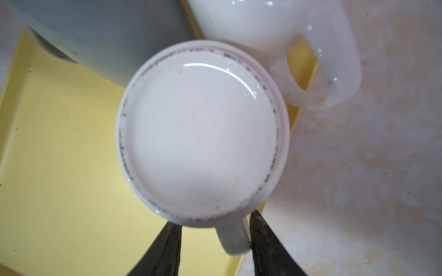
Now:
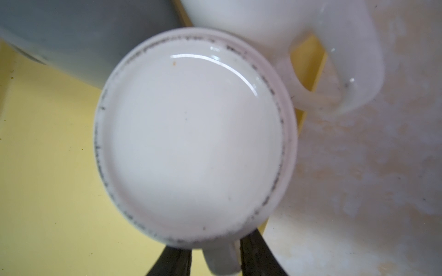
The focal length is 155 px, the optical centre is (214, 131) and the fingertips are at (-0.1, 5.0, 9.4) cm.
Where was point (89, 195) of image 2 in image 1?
[99, 183]
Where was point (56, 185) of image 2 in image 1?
[69, 173]
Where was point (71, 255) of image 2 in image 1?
[78, 238]
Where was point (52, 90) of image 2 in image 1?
[69, 84]
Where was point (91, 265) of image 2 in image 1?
[97, 247]
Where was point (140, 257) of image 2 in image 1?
[145, 241]
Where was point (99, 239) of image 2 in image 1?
[106, 224]
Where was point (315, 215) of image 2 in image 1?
[308, 205]
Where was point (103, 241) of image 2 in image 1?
[109, 226]
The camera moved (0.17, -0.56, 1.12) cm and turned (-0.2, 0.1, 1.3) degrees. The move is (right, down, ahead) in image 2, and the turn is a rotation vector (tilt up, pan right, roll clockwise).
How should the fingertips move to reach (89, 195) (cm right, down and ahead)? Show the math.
Same point in image 1: (99, 183)
Lens distortion: small, but non-square pixels can throw off triangulation
Estimated depth ≈ 14.7 cm
Right of the camera ≈ -11.9 cm
Down from the camera ≈ 5.8 cm
Offset = (right, down, depth) − fingertips = (-11.9, 5.8, 14.7) − (-0.1, 5.0, 9.4) = (-11.8, 0.8, 5.3) cm
If I closed now, would that point be between the fingertips? no
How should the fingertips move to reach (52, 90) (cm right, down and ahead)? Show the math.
Same point in image 1: (69, 84)
Lens distortion: small, but non-square pixels can throw off triangulation
Estimated depth ≈ 14.8 cm
Right of the camera ≈ -15.6 cm
Down from the camera ≈ -3.6 cm
Offset = (right, down, depth) − fingertips = (-15.6, -3.6, 14.8) − (-0.1, 5.0, 9.4) = (-15.5, -8.6, 5.4) cm
If I closed now, would that point be between the fingertips? no
